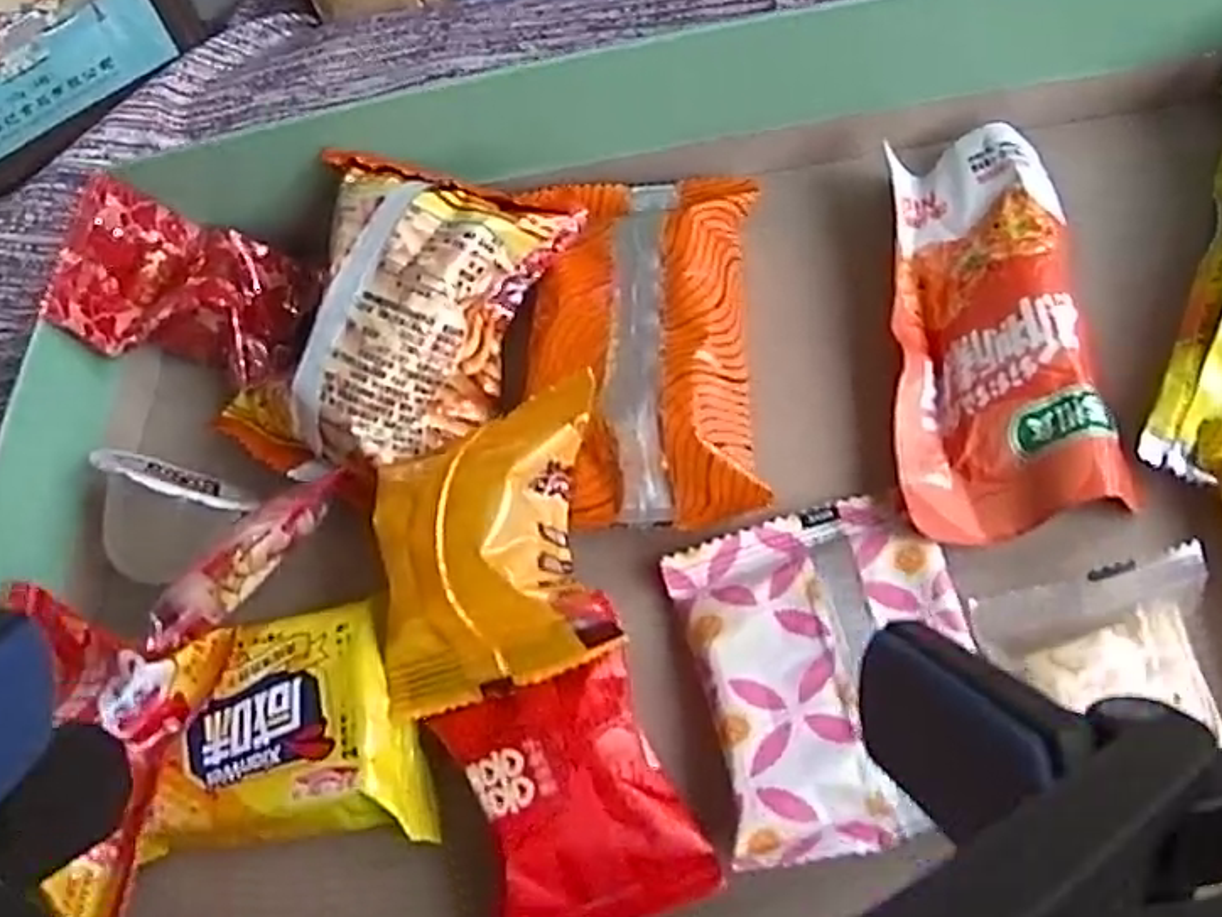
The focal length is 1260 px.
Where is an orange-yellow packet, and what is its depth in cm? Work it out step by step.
Pixel: (642, 298)
Endpoints: (526, 361), (747, 350)
Span in pixels = sqrt((747 - 526)^2 + (361 - 350)^2) = 221 px
Physical span ≈ 5.5 cm
Depth = focal length * physical span / span in pixels = 1260 * 5.5 / 221 = 31.4 cm
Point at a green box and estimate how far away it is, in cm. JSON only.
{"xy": [1121, 46], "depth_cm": 30.0}
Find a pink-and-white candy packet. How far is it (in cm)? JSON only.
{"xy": [784, 602], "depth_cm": 26.1}
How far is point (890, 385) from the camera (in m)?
0.29
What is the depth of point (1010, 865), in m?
0.06
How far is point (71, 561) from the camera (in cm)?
33.9
